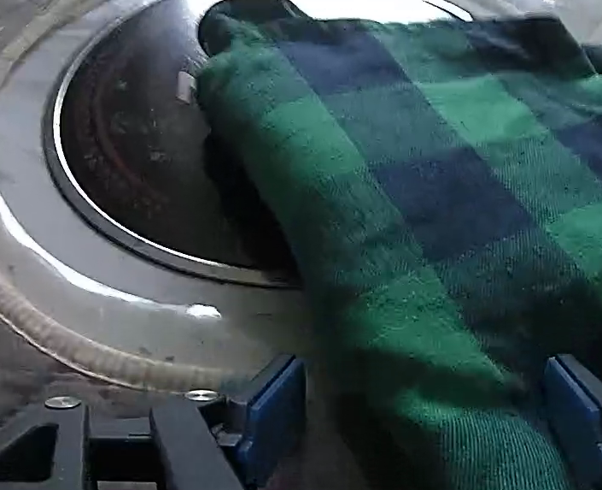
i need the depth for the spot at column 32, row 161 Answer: Depth: 258 millimeters.
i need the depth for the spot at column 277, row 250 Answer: Depth: 228 millimeters.
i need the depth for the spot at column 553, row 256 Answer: Depth: 175 millimeters.
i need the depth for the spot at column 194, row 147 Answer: Depth: 264 millimeters.
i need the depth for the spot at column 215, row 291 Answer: Depth: 216 millimeters.
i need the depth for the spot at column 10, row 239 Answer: Depth: 228 millimeters.
